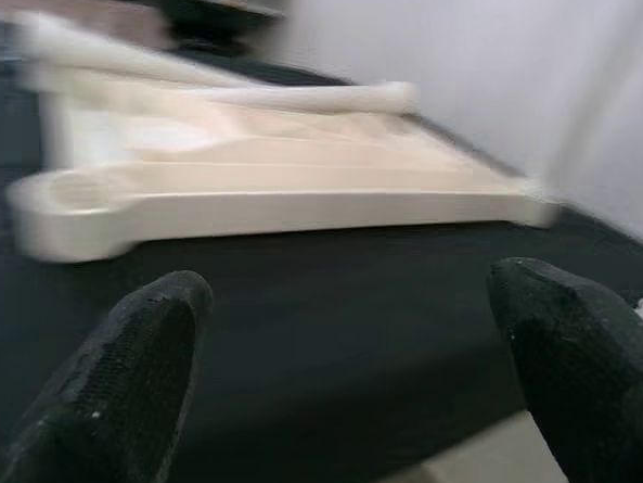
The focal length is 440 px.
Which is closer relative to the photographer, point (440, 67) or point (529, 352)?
point (529, 352)

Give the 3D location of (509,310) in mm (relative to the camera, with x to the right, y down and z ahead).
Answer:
(38, 14, 89)

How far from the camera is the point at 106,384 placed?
6.2 cm

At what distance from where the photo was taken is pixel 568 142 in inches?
26.13

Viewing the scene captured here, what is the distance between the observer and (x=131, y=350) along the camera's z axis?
6.7cm

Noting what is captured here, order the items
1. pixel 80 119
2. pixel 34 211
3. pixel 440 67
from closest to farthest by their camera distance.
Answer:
1. pixel 34 211
2. pixel 80 119
3. pixel 440 67

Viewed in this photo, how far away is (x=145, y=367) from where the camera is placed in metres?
0.068

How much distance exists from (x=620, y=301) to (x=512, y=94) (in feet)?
2.483

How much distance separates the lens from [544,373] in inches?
3.03

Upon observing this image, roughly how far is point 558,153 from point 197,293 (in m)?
0.721

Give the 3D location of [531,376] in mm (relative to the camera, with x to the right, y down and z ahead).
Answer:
(39, 25, 81)

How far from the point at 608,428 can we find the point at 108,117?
44.7cm

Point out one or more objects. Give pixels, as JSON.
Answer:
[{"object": "tabletop", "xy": [328, 292]}]

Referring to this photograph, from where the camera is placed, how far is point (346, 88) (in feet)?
2.026

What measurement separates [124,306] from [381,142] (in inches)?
20.27

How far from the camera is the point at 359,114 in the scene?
63.5 centimetres

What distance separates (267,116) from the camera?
52.1 cm

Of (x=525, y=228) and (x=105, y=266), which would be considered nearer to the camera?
(x=105, y=266)
